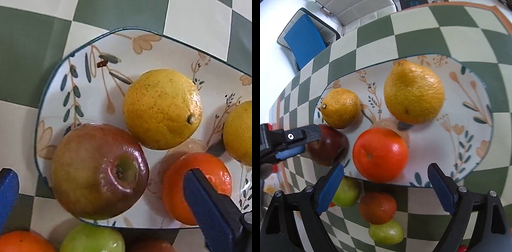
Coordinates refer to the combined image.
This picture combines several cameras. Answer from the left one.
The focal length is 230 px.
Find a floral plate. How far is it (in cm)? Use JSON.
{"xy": [90, 62], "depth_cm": 16.6}
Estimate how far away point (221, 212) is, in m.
0.07
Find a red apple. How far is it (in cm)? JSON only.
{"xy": [99, 170], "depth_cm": 13.0}
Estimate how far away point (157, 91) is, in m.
0.14
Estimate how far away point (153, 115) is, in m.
0.14
